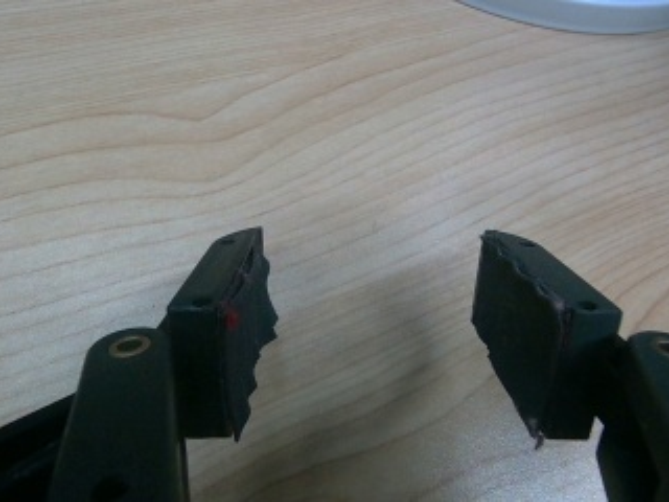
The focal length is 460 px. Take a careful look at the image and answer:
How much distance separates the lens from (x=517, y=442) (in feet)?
0.361

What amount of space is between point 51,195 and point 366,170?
0.094 m

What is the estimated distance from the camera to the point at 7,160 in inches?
5.24

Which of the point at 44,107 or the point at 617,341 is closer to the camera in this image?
the point at 617,341

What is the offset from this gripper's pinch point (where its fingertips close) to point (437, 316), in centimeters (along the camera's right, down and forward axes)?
(1.9, 1.6, 1.2)

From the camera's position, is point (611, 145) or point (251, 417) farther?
point (611, 145)

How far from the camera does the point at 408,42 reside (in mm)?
175

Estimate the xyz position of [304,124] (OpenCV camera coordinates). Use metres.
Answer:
(-0.010, -0.042, 0.151)

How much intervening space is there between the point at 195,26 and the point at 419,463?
0.164 metres

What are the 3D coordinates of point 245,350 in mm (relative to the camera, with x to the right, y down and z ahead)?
(-15, 17, 79)

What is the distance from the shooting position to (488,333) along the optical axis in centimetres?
9.5

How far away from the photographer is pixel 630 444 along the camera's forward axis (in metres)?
0.064

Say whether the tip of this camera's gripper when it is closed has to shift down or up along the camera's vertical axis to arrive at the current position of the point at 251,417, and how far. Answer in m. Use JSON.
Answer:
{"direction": "down", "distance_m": 0.037}

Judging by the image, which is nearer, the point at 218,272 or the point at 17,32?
the point at 218,272

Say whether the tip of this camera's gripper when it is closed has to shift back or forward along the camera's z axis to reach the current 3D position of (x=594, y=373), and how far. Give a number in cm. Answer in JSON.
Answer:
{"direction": "back", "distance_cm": 3.9}

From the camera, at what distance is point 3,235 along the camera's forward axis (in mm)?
122

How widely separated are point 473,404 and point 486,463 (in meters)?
0.013

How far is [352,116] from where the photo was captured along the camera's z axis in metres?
0.155

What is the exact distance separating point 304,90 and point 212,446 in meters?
0.115

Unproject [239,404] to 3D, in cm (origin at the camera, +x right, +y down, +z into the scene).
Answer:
(-1.6, 2.6, 7.5)

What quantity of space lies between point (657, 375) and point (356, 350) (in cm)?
6.8

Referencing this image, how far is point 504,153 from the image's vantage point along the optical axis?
0.153 metres

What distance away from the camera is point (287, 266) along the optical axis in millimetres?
126

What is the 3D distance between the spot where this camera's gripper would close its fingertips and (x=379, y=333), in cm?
2.1

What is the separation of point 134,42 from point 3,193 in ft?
0.233

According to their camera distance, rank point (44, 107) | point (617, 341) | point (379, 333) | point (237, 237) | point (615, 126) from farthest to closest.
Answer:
point (615, 126) → point (44, 107) → point (379, 333) → point (237, 237) → point (617, 341)

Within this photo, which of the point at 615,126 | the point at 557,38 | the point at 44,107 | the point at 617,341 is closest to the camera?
the point at 617,341
